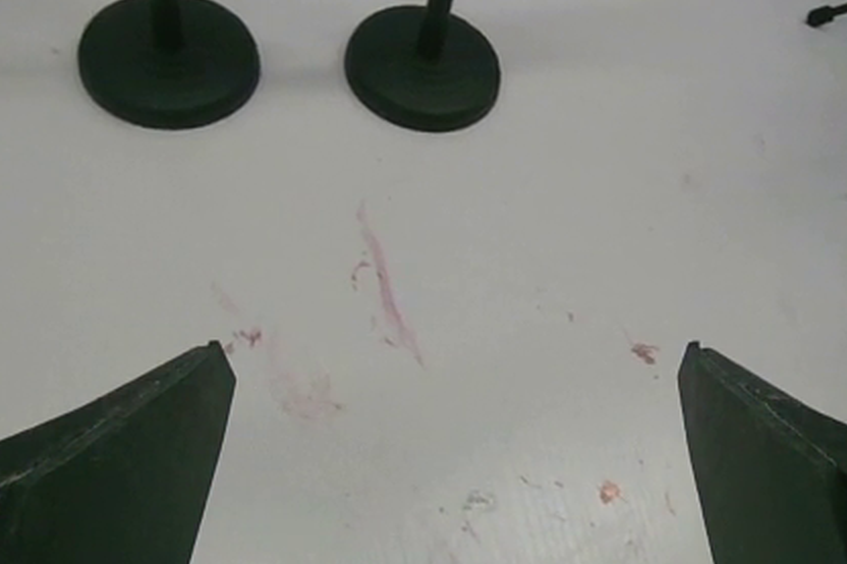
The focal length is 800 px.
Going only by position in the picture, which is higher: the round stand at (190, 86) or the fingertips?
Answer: The round stand at (190, 86).
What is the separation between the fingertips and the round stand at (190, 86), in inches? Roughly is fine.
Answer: 16 inches.
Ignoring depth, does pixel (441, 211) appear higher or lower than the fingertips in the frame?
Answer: Higher.
